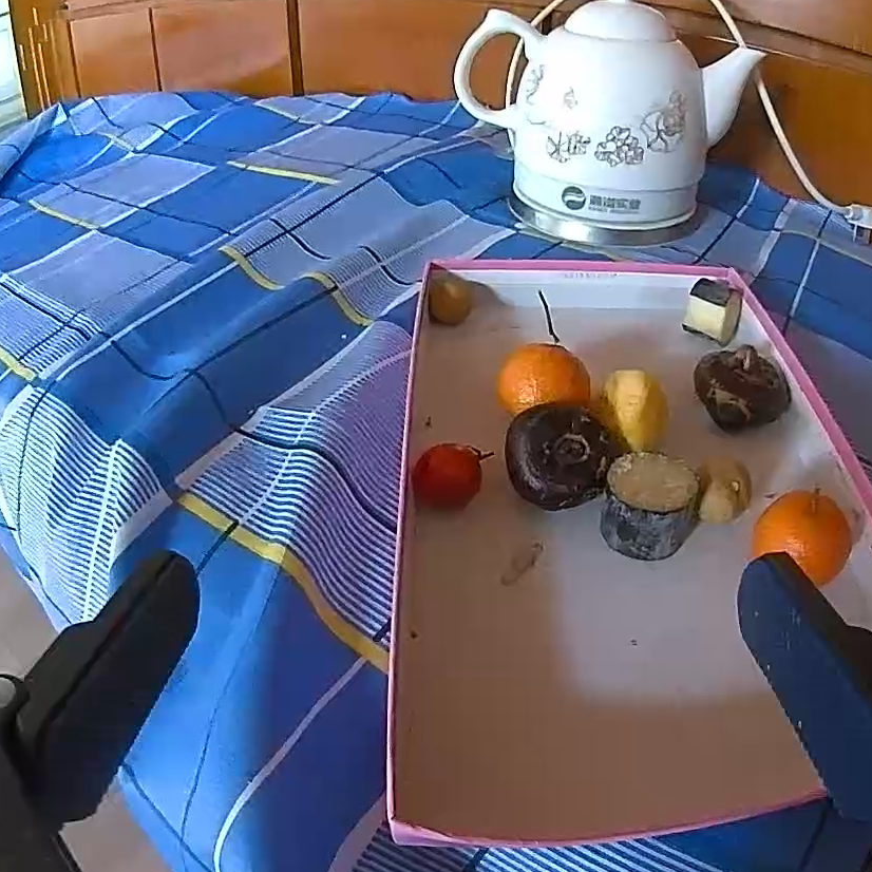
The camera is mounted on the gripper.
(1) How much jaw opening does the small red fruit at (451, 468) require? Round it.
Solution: 3 centimeters or so.
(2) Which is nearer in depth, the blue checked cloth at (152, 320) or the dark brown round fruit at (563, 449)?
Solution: The closer one is the dark brown round fruit.
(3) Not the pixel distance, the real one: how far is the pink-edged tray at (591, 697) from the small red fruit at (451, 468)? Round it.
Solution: My estimate is 10 centimeters.
